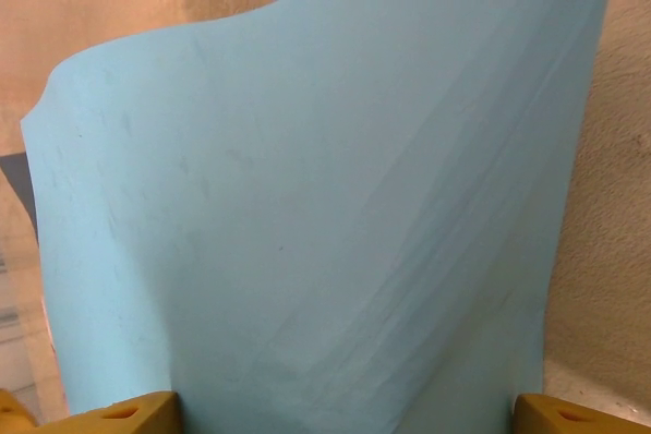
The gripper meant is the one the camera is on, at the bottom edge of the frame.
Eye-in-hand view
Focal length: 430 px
<question>Would the gripper have to move left or right to meet the paper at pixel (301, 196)? Tell me briefly.</question>
<answer>Left!</answer>
<question>I want to point straight at the paper. In my camera view, up or down? Tell me briefly.</question>
<answer>In the picture, up.</answer>
<question>Still short of the paper after the jaws advance 4 centimetres straight ahead? Yes or no?</question>
<answer>no</answer>
